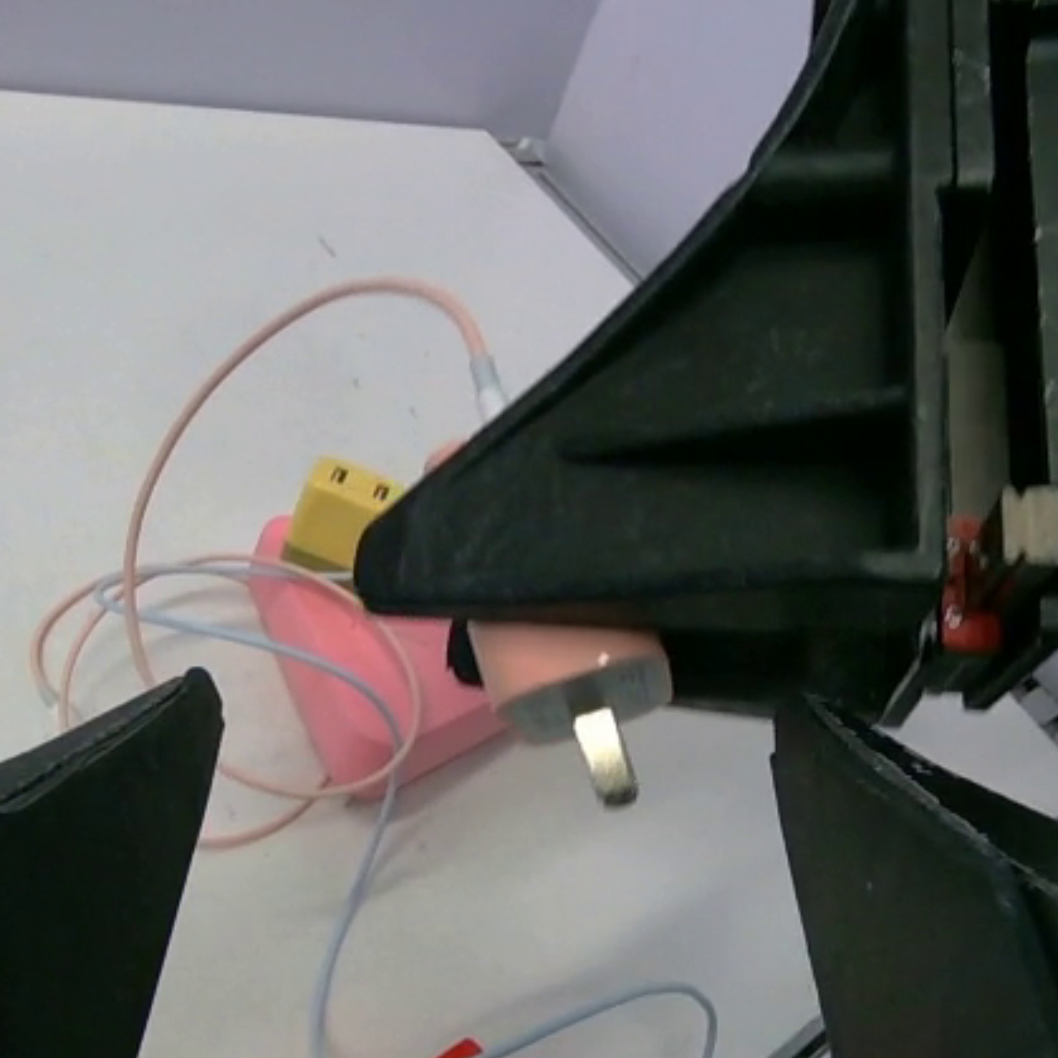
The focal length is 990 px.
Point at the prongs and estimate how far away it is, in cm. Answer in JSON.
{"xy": [609, 753], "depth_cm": 14.4}
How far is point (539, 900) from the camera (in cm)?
39.7
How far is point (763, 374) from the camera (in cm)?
13.5
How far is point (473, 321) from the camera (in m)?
0.655
